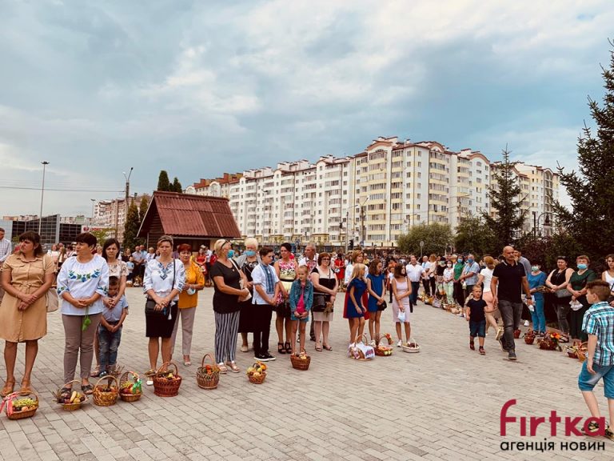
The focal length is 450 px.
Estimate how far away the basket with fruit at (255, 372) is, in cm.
659.8
